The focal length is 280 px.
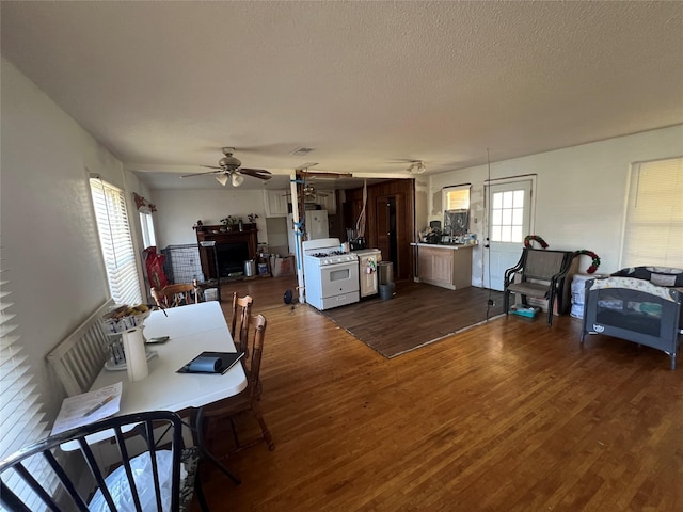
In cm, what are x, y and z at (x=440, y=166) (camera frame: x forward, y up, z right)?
(498, 161, 178)

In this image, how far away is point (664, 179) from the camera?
3125 mm

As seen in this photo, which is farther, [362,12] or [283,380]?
[283,380]

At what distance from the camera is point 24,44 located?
122cm

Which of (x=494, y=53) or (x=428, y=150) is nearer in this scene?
(x=494, y=53)

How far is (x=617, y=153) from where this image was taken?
3.39 metres

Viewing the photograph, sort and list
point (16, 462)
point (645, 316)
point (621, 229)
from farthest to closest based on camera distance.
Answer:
point (621, 229) > point (645, 316) > point (16, 462)

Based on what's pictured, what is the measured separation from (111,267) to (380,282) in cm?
379

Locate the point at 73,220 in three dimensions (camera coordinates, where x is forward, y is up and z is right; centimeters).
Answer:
(180, 23, -175)

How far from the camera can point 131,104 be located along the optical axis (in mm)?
1889

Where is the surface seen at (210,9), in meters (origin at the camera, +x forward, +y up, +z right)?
(1.07, 0.96, -0.51)

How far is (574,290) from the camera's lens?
3738 millimetres

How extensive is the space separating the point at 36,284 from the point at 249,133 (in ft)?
6.38

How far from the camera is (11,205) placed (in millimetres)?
1210

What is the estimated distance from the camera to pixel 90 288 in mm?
1916

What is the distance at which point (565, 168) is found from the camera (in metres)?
3.89

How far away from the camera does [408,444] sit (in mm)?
1820

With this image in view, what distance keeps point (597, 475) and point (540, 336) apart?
6.28 feet

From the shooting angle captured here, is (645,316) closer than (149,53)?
No

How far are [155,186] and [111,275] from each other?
434 centimetres

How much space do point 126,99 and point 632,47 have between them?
2.98m

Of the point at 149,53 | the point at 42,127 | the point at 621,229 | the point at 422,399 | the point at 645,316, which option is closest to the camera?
the point at 149,53

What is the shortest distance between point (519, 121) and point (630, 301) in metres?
2.12
